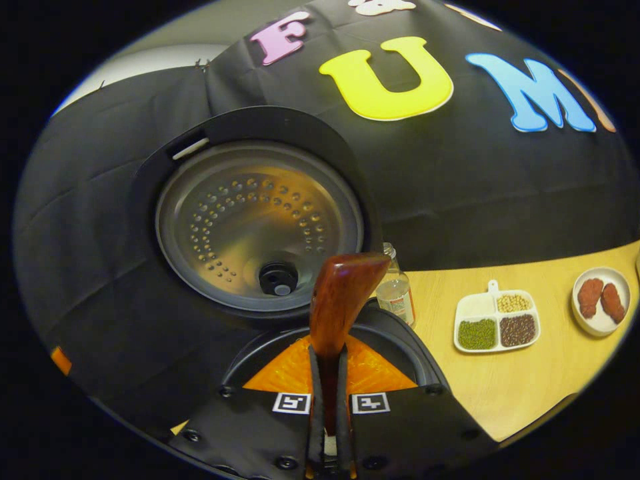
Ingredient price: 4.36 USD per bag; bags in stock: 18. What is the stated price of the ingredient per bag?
4.36 USD per bag
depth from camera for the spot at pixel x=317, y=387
72 millimetres
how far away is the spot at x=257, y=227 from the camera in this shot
160 millimetres
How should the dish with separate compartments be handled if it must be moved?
It should be kept level and moved slowly so that the contents of its compartments do not spill or mix.
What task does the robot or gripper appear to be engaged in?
It appears to be engaged in a cooking task, holding a utensil or handle near an open cooker.
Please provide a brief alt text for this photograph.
A wrist-camera view of a gripper holding a reddish-brown wooden handle in front of an open cooking appliance, with food on a table nearby.
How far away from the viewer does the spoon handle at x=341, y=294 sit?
88 millimetres
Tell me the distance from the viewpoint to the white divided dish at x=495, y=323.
266 millimetres
